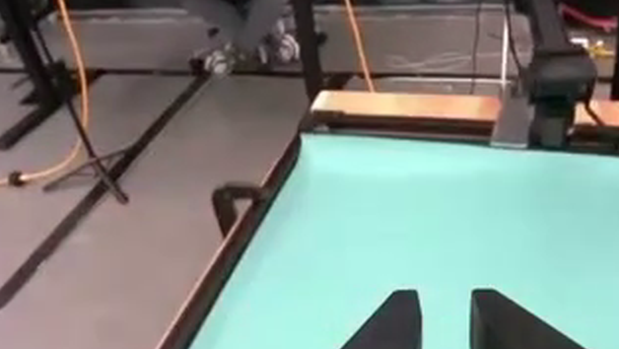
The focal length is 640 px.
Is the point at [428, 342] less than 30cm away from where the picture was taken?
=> no
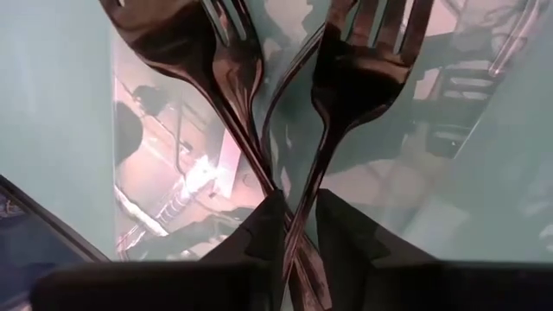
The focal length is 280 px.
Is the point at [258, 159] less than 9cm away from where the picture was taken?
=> no
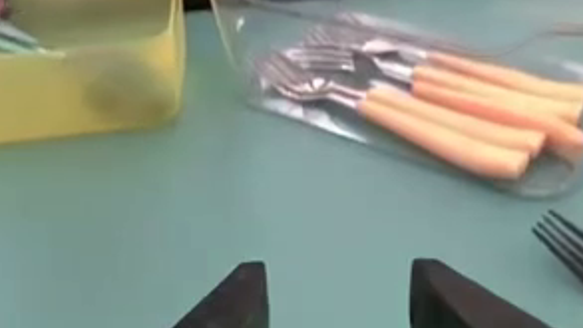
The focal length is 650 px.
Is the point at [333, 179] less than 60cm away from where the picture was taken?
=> yes
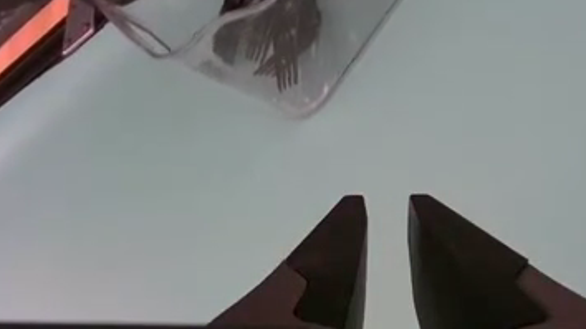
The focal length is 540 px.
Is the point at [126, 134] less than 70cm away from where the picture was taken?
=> yes
